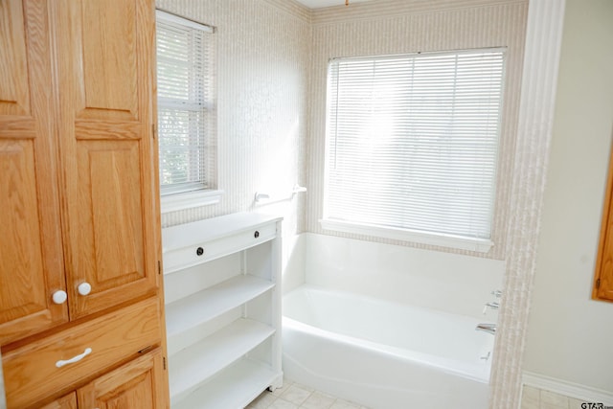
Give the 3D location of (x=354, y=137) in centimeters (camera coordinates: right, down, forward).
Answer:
(39, -54, 332)

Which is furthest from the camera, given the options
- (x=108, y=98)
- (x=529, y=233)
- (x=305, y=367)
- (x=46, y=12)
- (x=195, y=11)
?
(x=305, y=367)

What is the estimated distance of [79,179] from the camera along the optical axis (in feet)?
3.96

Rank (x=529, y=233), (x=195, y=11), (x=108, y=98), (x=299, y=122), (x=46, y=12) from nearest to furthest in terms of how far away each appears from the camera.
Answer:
(x=46, y=12), (x=108, y=98), (x=529, y=233), (x=195, y=11), (x=299, y=122)

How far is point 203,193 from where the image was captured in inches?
92.6

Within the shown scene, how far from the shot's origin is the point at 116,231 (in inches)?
52.4

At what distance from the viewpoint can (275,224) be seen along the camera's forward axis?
8.25 ft

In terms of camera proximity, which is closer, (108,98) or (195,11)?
(108,98)

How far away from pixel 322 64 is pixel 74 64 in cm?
240

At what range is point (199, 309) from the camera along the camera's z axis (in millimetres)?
2131

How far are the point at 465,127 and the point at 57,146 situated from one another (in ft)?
8.31

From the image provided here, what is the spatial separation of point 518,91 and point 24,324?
2842 millimetres

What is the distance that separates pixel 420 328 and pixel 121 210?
94.6 inches

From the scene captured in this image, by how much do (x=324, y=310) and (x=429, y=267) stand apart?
916mm

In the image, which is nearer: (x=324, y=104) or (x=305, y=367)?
(x=305, y=367)

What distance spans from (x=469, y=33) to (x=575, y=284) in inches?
68.6

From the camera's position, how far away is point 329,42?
10.7 ft

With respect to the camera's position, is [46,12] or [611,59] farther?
[611,59]

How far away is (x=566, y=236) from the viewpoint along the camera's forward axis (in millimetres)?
2564

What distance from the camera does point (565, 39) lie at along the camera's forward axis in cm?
246

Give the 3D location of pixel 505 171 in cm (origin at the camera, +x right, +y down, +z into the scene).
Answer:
(133, -22, 277)

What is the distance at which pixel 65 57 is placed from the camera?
114 centimetres

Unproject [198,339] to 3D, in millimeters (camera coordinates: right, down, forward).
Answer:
(-624, 783, 2402)
